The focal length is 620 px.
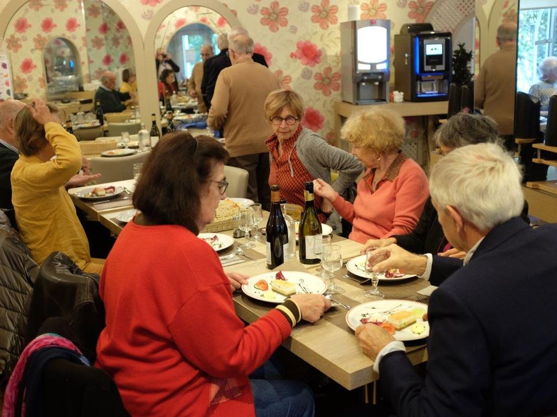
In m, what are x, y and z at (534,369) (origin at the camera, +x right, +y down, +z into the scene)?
(0.55, 0.35, 1.33)

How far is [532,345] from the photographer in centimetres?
132

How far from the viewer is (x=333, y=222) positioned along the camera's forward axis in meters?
3.45

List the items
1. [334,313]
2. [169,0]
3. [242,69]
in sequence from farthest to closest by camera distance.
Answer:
[169,0] → [242,69] → [334,313]

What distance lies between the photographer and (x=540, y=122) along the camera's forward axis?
4231 millimetres

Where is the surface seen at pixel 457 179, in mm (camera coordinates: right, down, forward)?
(423, -68, 1465)

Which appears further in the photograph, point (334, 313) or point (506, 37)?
point (506, 37)

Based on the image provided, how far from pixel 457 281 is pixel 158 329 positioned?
74cm

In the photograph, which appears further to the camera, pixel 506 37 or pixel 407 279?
pixel 506 37

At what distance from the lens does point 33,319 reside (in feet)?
6.73

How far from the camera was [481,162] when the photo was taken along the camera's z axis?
1.47m

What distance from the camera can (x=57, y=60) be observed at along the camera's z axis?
6.25 m

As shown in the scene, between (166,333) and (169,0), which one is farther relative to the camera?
(169,0)

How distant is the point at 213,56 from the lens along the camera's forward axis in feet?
19.9

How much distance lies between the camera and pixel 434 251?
2.53 metres

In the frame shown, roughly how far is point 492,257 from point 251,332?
0.66 m

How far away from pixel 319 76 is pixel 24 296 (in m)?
4.74

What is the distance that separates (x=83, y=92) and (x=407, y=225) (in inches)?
185

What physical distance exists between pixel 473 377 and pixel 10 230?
6.91 feet

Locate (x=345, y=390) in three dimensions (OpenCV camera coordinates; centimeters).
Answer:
(30, 80, 273)

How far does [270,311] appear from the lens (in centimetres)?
181

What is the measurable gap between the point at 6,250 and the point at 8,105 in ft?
4.29

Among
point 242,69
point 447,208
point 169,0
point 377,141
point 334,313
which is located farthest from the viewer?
point 169,0
